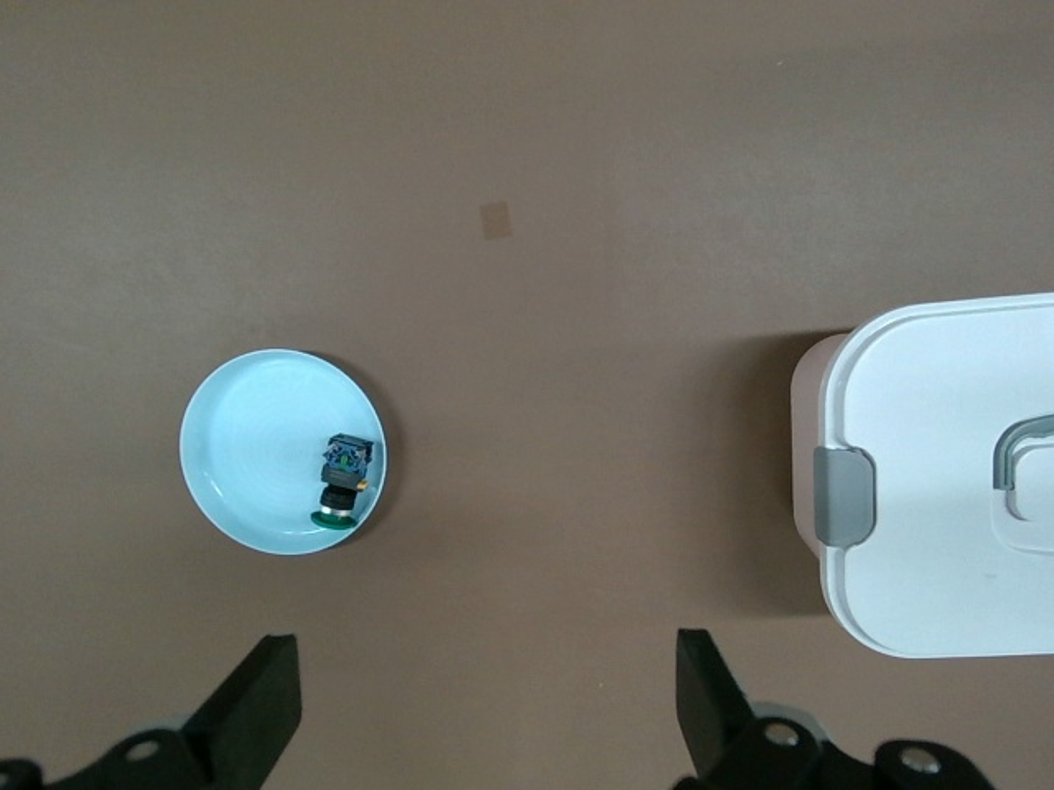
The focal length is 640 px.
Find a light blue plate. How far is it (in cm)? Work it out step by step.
Location: (261, 418)
Opposite edges: (213, 522), (353, 382)
Size in pixels = √((353 − 213)² + (522 − 382)²) = 198 px
True size ≈ 18.3 cm
Distance = focal length × true size / size in pixels = 640 × 18.3 / 198 = 59.2 cm
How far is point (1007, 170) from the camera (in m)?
0.520
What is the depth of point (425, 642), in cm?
59.7
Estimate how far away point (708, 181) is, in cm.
53.1
